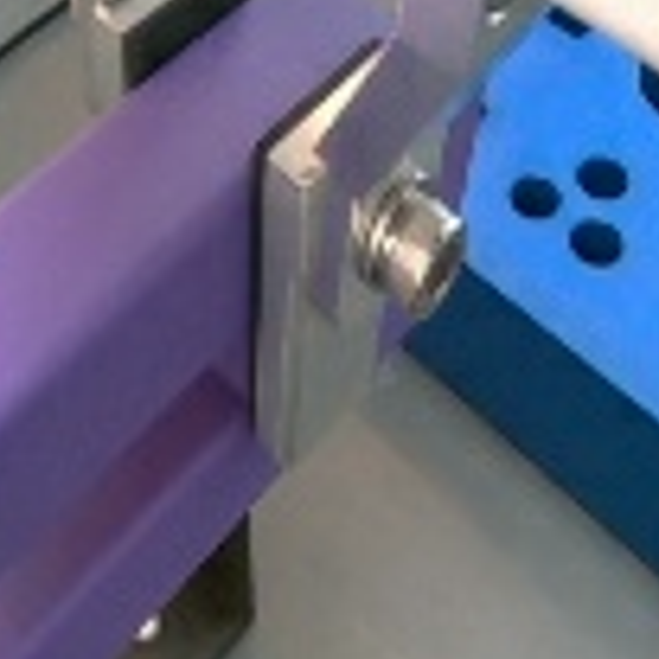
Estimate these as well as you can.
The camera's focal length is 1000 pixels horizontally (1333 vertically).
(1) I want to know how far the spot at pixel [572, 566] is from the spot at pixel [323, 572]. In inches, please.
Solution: 3.5 inches
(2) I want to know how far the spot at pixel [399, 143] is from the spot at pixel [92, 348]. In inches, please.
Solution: 1.5 inches
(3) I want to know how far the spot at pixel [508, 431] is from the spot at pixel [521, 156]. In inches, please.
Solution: 3.1 inches
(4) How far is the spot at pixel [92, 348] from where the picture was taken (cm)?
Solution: 11.2 centimeters.
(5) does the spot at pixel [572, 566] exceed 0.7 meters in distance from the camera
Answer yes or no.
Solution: No.
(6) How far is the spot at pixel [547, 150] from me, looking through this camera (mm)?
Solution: The depth is 399 millimeters.
